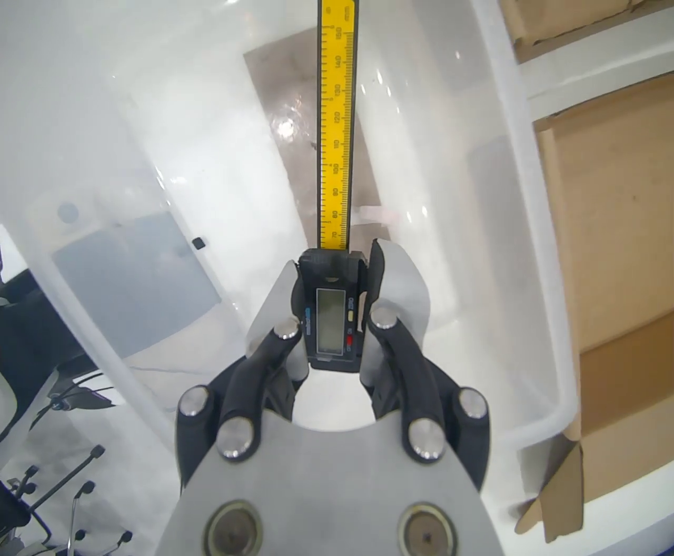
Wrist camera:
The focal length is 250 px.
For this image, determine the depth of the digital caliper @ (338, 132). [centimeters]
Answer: 10.7 centimeters
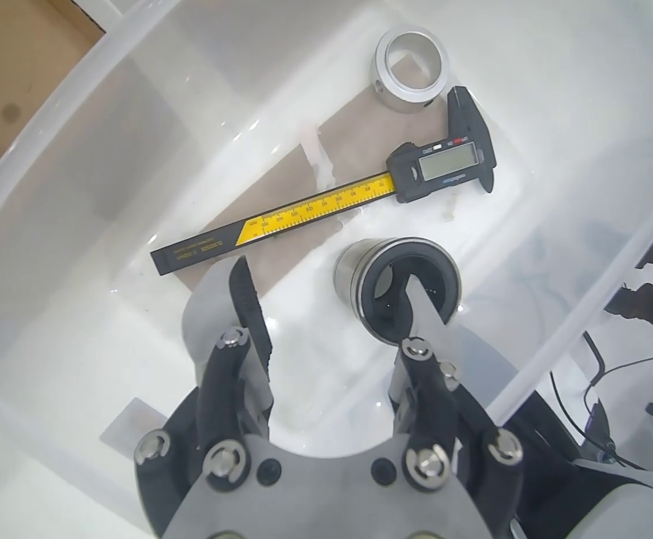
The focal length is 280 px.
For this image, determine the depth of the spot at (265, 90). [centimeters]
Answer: 17.9 centimeters
